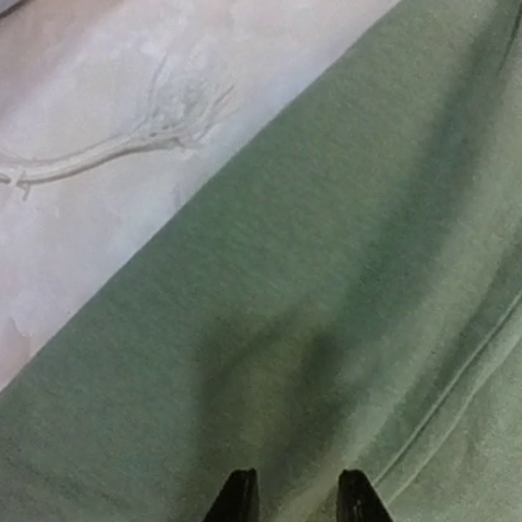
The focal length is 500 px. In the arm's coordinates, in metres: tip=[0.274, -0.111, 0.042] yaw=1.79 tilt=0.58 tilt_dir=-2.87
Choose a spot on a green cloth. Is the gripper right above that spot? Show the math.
Green cloth: pixel (392, 297)
Going straight down, the gripper lands at: (301, 450)
Error right in the picture ~ 0.024 m
Error up in the picture ~ 0.041 m
Picture right, in the arm's axes = (cos(yaw), sin(yaw)) = (cos(1.79), sin(1.79)) = (-0.217, 0.976)
Picture up, in the arm's axes = (-sin(yaw), cos(yaw)) = (-0.976, -0.217)
Move = error right * picture right + error up * picture up = 0.024 * (-0.217, 0.976) + 0.041 * (-0.976, -0.217) = (-0.045, 0.015) m
Target = tip + move = (0.274, -0.111) + (-0.045, 0.015) = (0.229, -0.096) m
Length of the move = sqrt((-0.045)**2 + 0.015**2) = 0.047 m
Lined up (within 0.02 m)? 0.047 >= 0.02, so no
